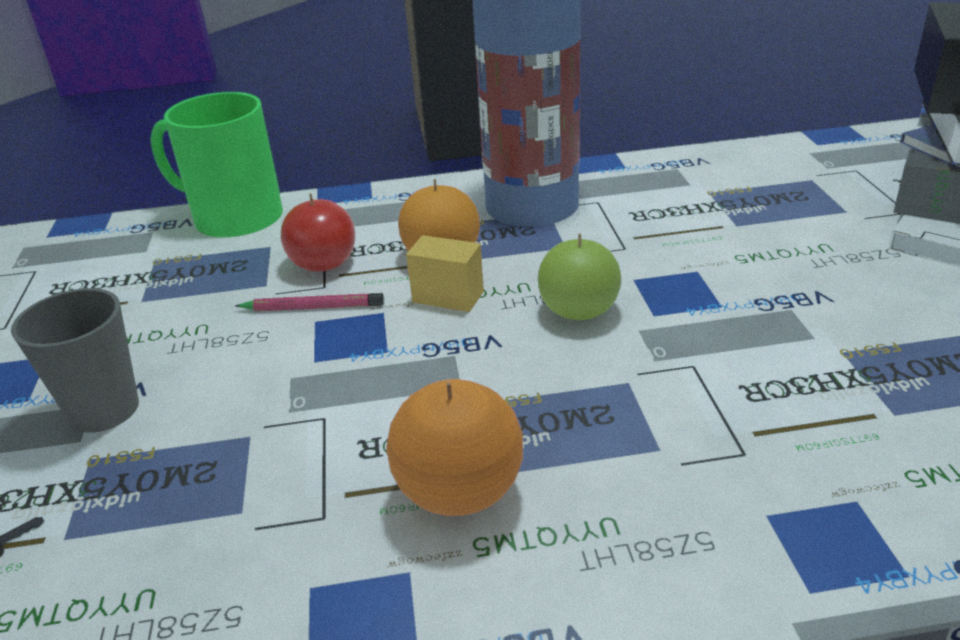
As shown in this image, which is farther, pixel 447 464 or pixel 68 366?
pixel 68 366

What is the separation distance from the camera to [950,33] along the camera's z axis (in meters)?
0.649

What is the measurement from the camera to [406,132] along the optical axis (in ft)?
9.376

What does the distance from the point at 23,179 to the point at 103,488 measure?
2.571 m

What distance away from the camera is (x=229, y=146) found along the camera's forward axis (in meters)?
0.743

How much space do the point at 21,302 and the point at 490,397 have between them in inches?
18.15

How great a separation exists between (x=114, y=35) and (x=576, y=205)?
3041mm

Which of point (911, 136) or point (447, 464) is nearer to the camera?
point (447, 464)

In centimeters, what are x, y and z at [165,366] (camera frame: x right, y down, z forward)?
(-23.2, 3.4, 63.1)

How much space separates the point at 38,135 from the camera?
303.3cm

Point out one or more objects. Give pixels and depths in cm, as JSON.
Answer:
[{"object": "block", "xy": [445, 273], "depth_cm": 65.3}, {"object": "cup", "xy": [82, 362], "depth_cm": 53.6}]

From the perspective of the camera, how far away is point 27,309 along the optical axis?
21.94 inches

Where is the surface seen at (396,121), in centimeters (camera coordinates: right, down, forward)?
(-28.7, -68.2, 294.3)

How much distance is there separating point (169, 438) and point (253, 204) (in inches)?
11.14

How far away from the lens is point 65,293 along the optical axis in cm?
57.1

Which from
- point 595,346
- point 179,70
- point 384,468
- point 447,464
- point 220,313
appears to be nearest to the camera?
point 447,464

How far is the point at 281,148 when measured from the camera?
9.215 ft

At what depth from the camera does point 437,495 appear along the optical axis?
1.506 feet
